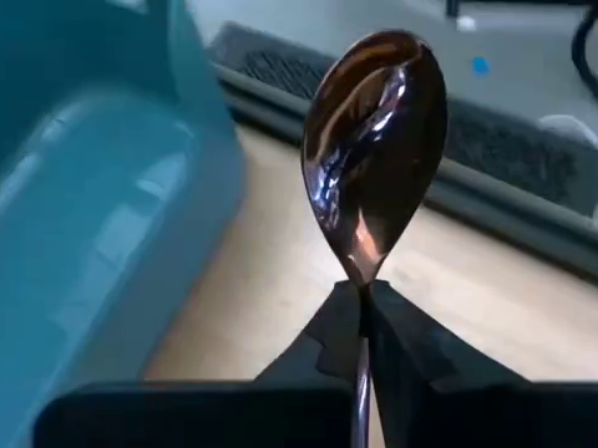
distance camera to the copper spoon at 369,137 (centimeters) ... 9.1
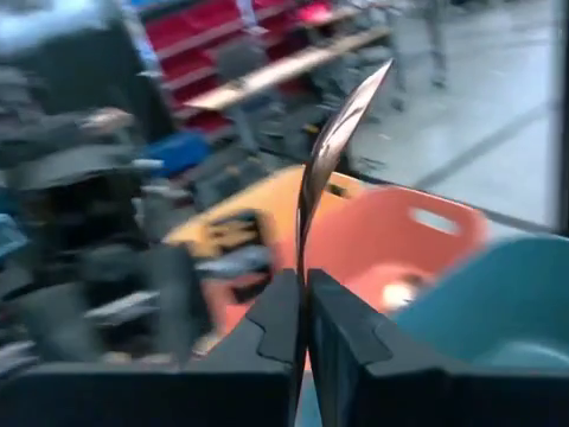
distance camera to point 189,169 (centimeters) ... 295.8
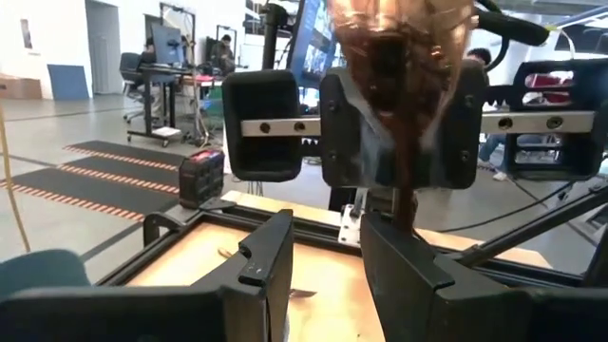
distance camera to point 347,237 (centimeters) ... 60.7
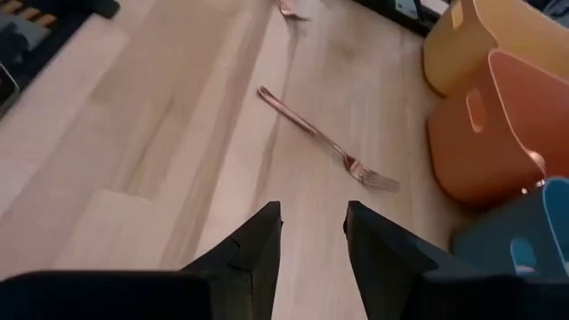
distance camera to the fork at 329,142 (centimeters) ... 34.9
